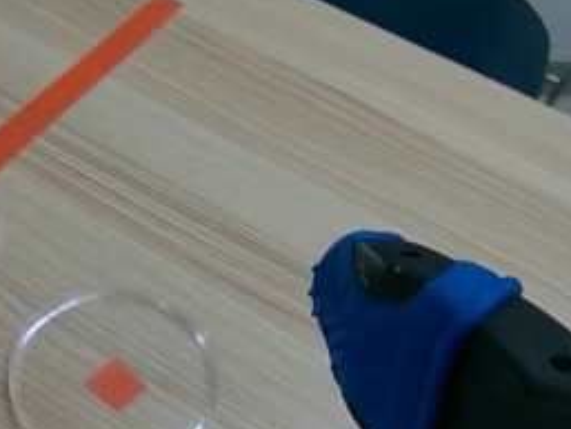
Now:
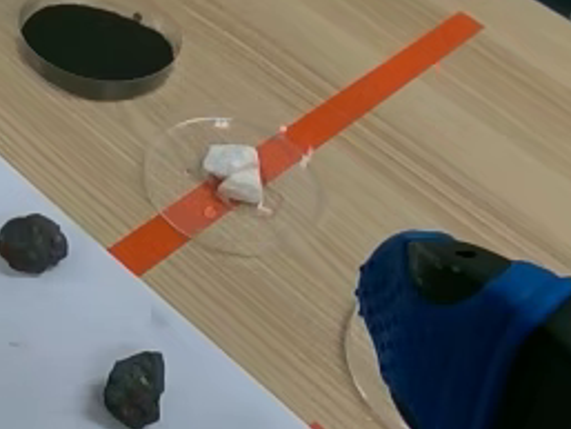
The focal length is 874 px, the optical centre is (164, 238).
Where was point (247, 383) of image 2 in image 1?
out of view
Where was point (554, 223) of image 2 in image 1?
[240, 206]
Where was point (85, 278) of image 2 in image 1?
out of view
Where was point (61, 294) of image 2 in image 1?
out of view
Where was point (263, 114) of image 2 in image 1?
out of view
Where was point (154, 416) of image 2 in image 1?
out of view
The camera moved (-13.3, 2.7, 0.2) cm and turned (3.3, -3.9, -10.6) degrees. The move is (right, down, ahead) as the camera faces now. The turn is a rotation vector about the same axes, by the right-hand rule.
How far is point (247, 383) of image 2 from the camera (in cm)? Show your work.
Match in image 1: out of view, so can't triangulate
Depth ≈ 35.7 cm
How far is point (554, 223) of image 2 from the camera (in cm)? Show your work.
Match in image 1: (240, 206)
Lens distortion: small
Without the rotation = (240, 206) rotated by (-3.3, 3.9, 10.6) degrees = (300, 276)
Parallax in x = 300 − 554 = -254 px
Pixels from centre = 300 − 164 = 136 px
Depth = (focal length × move right − pixels from centre × move ahead) / parallax = (874 × (-13.3) − 136 × 0.2) / (-254) = (-11624.2 − 27.2) / (-254) = -11651.4 / (-254) = 45.9 cm
